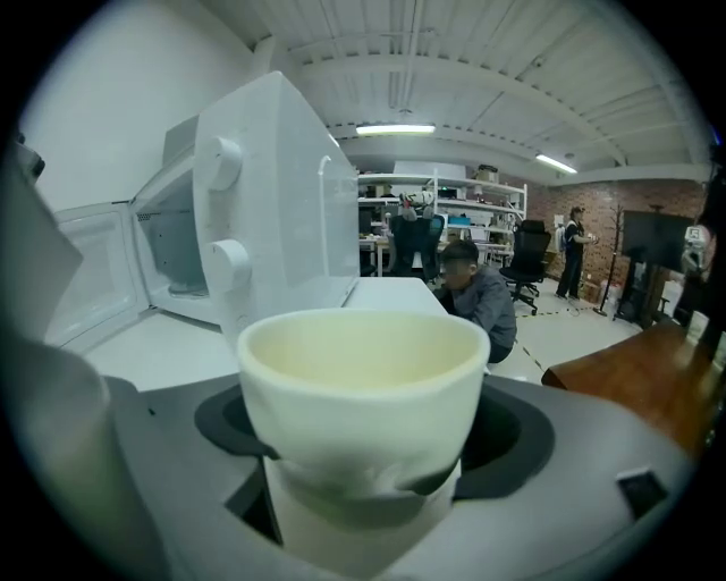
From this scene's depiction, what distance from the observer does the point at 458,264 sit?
874mm

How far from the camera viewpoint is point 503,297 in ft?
2.523

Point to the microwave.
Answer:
(271, 194)

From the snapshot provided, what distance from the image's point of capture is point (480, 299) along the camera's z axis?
0.826 meters

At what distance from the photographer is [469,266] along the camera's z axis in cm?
85.1

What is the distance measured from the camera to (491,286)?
786 millimetres

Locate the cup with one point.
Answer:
(361,379)

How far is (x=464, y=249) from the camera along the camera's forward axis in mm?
854
